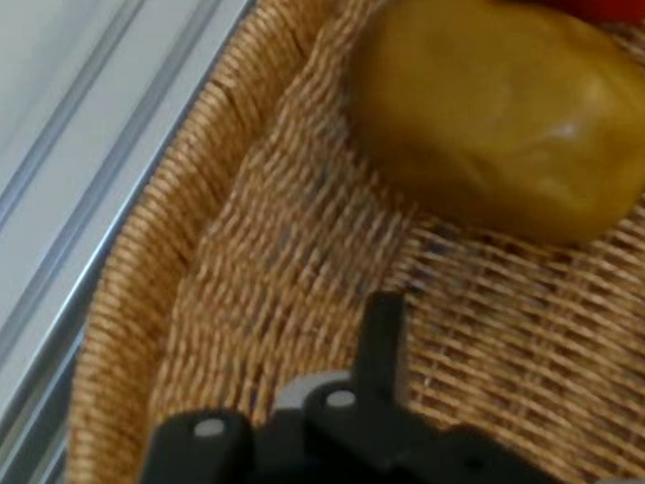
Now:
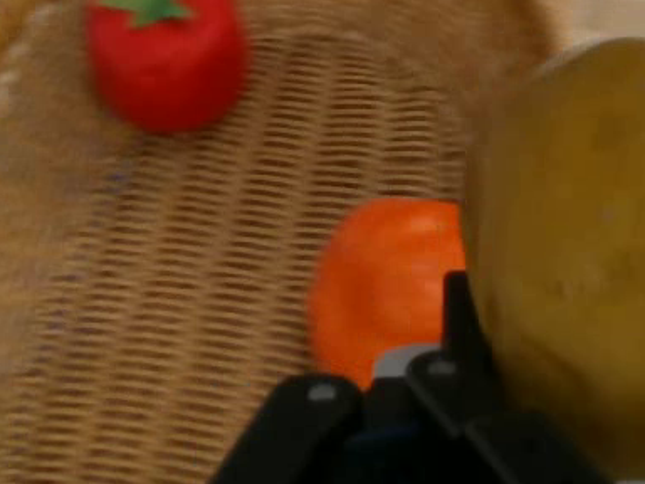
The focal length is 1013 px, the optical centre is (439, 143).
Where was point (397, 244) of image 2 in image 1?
out of view
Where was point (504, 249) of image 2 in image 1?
out of view
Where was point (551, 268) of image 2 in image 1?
out of view
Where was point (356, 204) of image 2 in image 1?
out of view
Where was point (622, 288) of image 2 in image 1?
out of view
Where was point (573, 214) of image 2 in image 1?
out of view
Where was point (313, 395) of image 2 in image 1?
on the gripper
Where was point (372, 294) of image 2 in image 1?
out of view
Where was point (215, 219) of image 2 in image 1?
out of view
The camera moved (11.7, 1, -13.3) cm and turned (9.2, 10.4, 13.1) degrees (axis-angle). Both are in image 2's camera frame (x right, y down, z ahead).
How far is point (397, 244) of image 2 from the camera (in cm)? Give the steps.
Same point in image 1: out of view, so can't triangulate
Depth ≈ 35.2 cm
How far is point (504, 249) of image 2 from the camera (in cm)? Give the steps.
Same point in image 1: out of view, so can't triangulate
Depth ≈ 14.7 cm
